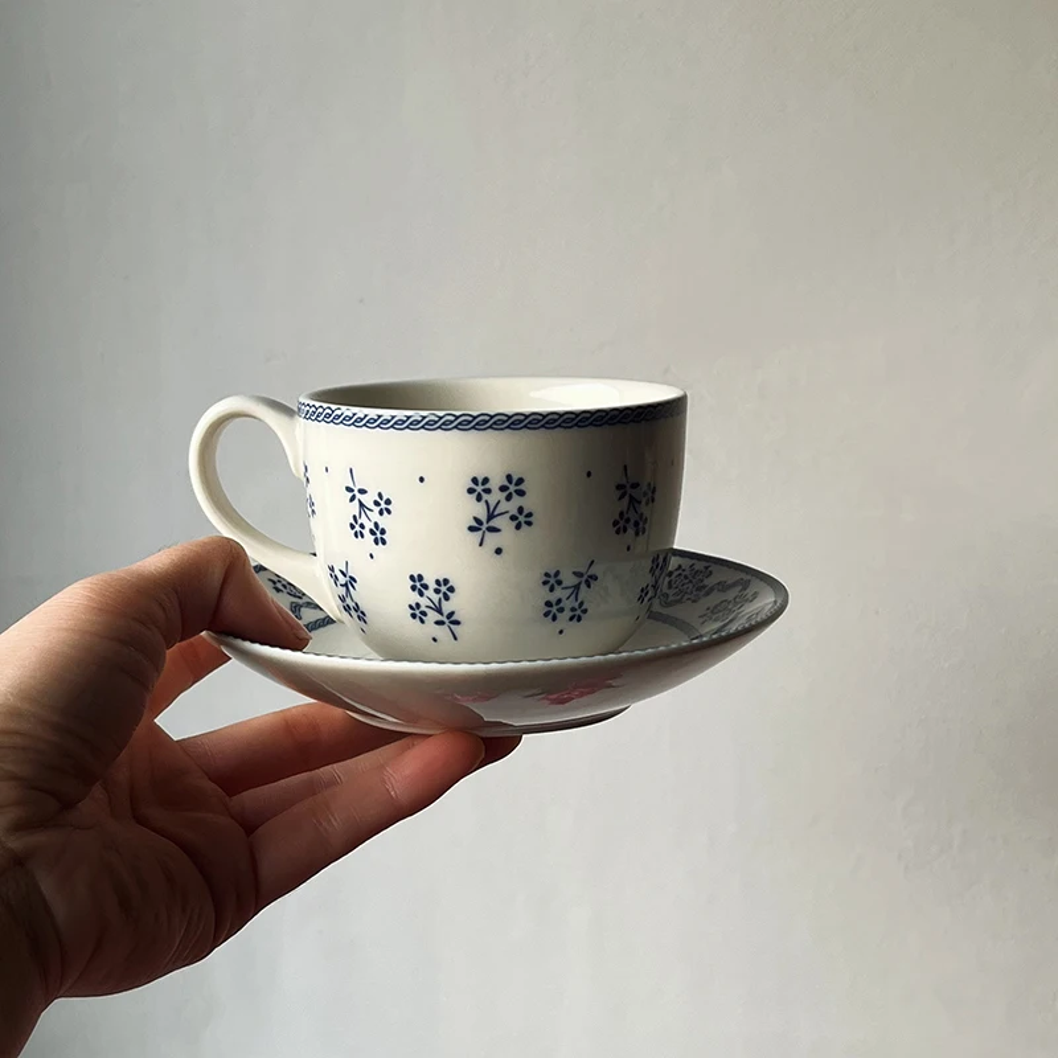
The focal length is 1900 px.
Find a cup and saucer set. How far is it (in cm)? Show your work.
Pixel: (486, 553)
Opposite edges: (205, 511), (787, 595)
Size in the image = √((787 − 205)² + (595 − 511)²) = 588 px
Physical size ≈ 15.3 cm
Distance = focal length × physical size ÷ size in the image = 1900 × 15.3 ÷ 588 = 49.4 cm
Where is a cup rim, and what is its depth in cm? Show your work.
Pixel: (493, 402)
Opposite edges: (298, 405), (684, 400)
Size in the image = √((684 − 298)² + (405 − 400)²) = 386 px
Physical size ≈ 10.9 cm
Distance = focal length × physical size ÷ size in the image = 1900 × 10.9 ÷ 386 = 53.7 cm
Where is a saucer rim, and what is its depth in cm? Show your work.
Pixel: (548, 663)
Opposite edges: (218, 643), (786, 607)
Size in the image = √((786 − 218)² + (643 − 607)²) = 569 px
Physical size ≈ 13.4 cm
Distance = focal length × physical size ÷ size in the image = 1900 × 13.4 ÷ 569 = 44.7 cm
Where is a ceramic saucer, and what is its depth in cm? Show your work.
Pixel: (525, 689)
Opposite edges: (228, 653), (783, 610)
Size in the image = √((783 − 228)² + (653 − 610)²) = 557 px
Physical size ≈ 13.6 cm
Distance = focal length × physical size ÷ size in the image = 1900 × 13.6 ÷ 557 = 46.4 cm
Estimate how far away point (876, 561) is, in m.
0.700
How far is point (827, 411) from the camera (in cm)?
68.9
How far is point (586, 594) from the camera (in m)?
0.498
